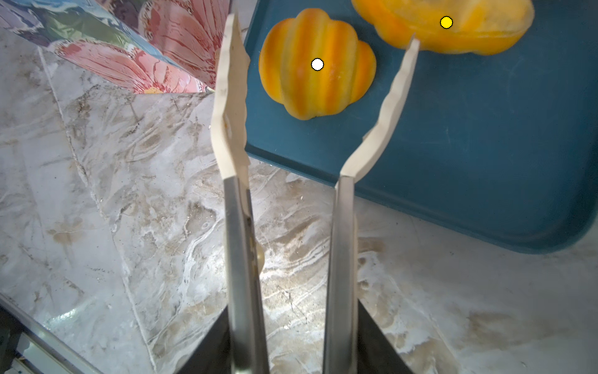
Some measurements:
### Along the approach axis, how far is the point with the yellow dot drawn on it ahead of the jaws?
3.7 in

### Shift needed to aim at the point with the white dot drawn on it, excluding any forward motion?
0.7 in right, then 3.6 in up

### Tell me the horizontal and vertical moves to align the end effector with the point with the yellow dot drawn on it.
3.8 in right, then 4.5 in up

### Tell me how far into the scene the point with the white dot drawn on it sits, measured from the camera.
5.4 in

